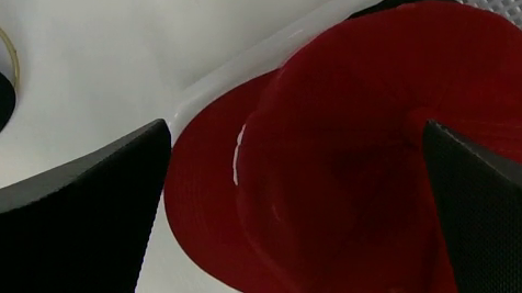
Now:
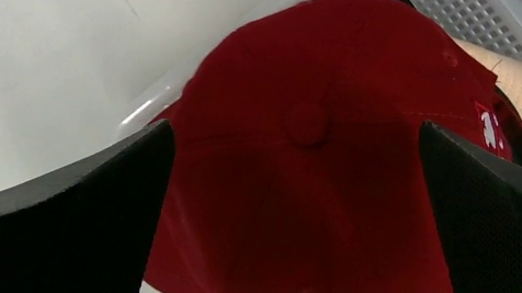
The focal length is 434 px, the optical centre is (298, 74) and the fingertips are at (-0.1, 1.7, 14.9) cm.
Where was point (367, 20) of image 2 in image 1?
[476, 30]
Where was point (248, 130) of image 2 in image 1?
[361, 126]
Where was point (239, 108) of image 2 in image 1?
[351, 103]
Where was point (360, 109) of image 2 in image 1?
[473, 117]
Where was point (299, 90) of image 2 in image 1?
[413, 92]
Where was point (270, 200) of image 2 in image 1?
[379, 197]
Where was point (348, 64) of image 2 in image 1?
[461, 72]
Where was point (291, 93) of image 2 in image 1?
[404, 94]
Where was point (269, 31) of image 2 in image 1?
[374, 31]
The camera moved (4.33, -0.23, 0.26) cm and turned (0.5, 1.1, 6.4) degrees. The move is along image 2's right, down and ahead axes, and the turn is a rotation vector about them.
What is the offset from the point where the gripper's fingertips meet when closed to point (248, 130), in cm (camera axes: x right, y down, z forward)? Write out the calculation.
Match in image 1: (361, 126)
Lens distortion: small
Without the rotation = (361, 126) rotated by (-0.5, -1.1, -6.4) degrees = (358, 123)
Parallax in x = 358 − 248 = 110 px
Pixels from centre = 358 − 298 = 60 px
Depth = (focal length × move right − pixels from centre × move ahead) / parallax = (434 × 4.33 − 60 × 0.26) / 110 = (1879.22 − 15.6) / 110 = 1863.62 / 110 = 16.9 cm
Right of the camera = (x − centre x) × depth / focal length = (248 − 298) × 16.9 / 434 = -1.9 cm
Down from the camera = (y − centre y) × depth / focal length = (130 − 74) × 16.9 / 434 = 2.2 cm
Offset = (right, down, depth) − fingertips = (-1.9, 2.2, 16.9) − (-0.1, 1.7, 14.9) = (-1.8, 0.5, 2.0) cm
Is that point where the fingertips would close? maybe
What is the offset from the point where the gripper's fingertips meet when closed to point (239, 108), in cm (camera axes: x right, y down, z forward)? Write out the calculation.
Match in image 1: (351, 103)
Lens distortion: small
Without the rotation = (351, 103) rotated by (-0.5, -1.1, -6.4) degrees = (346, 101)
Parallax in x = 346 − 239 = 107 px
Pixels from centre = 346 − 298 = 48 px
Depth = (focal length × move right − pixels from centre × move ahead) / parallax = (434 × 4.33 − 48 × 0.26) / 107 = (1879.22 − 12.48) / 107 = 1866.74 / 107 = 17.4 cm
Right of the camera = (x − centre x) × depth / focal length = (239 − 298) × 17.4 / 434 = -2.4 cm
Down from the camera = (y − centre y) × depth / focal length = (108 − 74) × 17.4 / 434 = 1.4 cm
Offset = (right, down, depth) − fingertips = (-2.4, 1.4, 17.4) − (-0.1, 1.7, 14.9) = (-2.3, -0.3, 2.5) cm
Is that point where the fingertips would close? no
